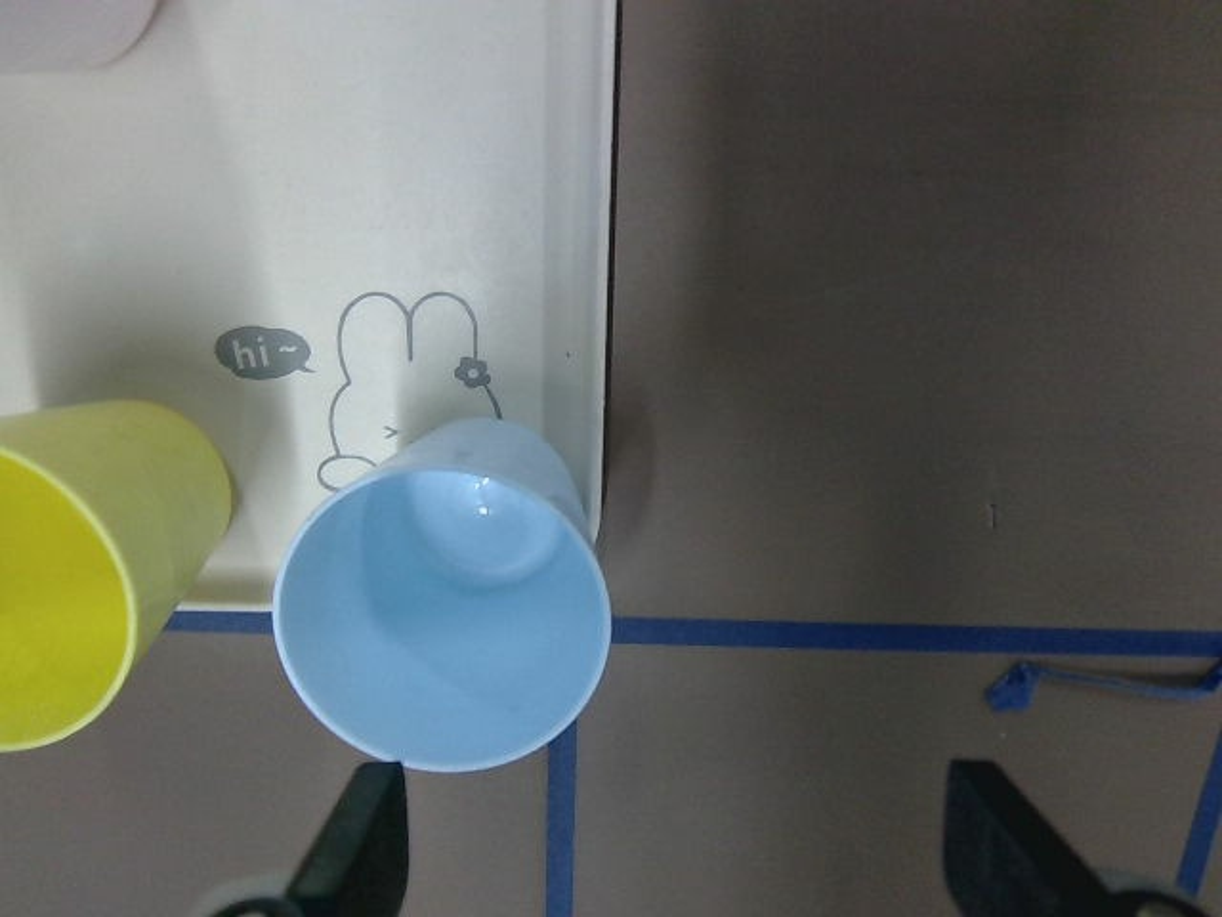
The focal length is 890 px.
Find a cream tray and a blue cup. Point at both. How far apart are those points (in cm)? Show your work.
Cream tray: pixel (478, 191), depth ≈ 25.3 cm
Blue cup: pixel (443, 610), depth ≈ 26.2 cm
Gap in the image plane ≈ 12.2 cm
Depth gap = 26.2 - 25.3 = 0.9 cm
Total distance = √(gap in the image plane² + depth gap²) = √(12.2² + 0.9²) = 12.2 cm
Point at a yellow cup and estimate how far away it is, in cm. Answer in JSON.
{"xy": [84, 572], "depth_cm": 25.4}
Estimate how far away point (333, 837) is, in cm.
12.0
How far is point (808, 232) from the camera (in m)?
0.26
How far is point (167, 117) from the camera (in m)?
0.25
